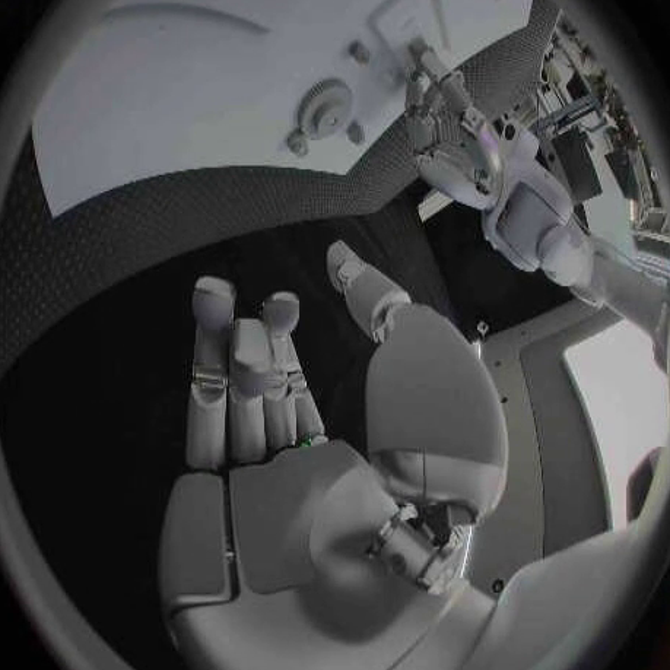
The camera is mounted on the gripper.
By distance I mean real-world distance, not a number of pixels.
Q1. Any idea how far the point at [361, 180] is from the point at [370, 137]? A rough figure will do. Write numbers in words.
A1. fourteen centimetres

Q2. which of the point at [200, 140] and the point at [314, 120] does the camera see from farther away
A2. the point at [314, 120]

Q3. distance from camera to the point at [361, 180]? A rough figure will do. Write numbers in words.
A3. thirty-eight centimetres

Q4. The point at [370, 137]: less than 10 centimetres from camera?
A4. no

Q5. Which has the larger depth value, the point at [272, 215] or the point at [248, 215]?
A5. the point at [272, 215]

